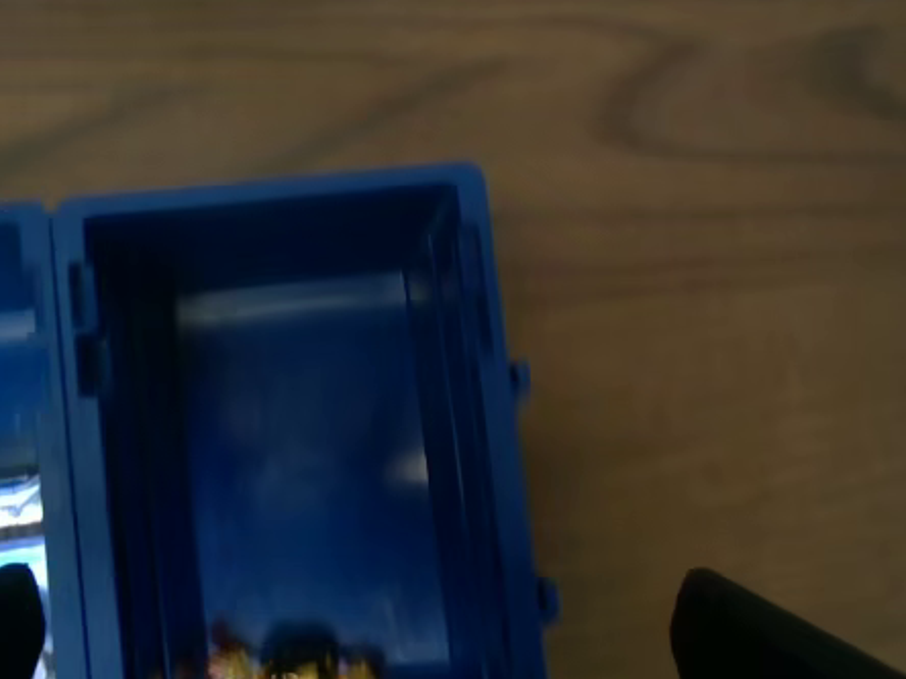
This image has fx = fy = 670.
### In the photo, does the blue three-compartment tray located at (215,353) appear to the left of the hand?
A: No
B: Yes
B

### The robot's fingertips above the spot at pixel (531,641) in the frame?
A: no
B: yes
B

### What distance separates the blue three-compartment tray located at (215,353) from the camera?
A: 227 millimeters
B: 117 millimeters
A

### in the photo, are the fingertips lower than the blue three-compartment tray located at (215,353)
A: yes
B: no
A

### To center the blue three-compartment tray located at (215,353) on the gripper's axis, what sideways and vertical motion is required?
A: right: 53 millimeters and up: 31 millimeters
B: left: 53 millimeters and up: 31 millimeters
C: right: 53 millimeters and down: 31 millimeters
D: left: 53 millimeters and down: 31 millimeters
D

